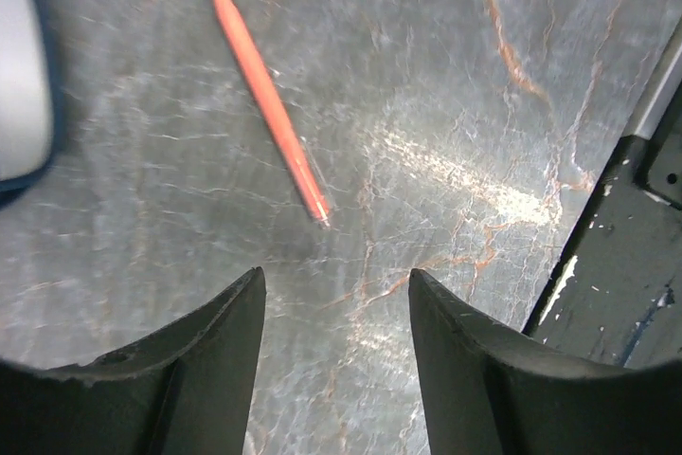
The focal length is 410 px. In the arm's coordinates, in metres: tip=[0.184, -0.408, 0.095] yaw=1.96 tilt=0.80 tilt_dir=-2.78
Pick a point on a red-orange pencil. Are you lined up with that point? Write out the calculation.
Red-orange pencil: at (248, 57)
Going straight down, the gripper lands at: (334, 249)
Error right in the picture ≈ -0.044 m
Error up in the picture ≈ 0.103 m
Picture right, in the arm's axes = (cos(yaw), sin(yaw)) = (cos(1.96), sin(1.96)) = (-0.379, 0.925)
Picture up, in the arm's axes = (-sin(yaw), cos(yaw)) = (-0.925, -0.379)
Move = error right · picture right + error up · picture up = -0.044 · (-0.379, 0.925) + 0.103 · (-0.925, -0.379) = (-0.079, -0.080) m
Goal = tip + move = (0.184, -0.408) + (-0.079, -0.080) = (0.105, -0.488) m
Distance to move = √((-0.079)² + (-0.080)²) = 0.112 m
Lined up (within 0.02 m)? 0.112 ≥ 0.02, so no
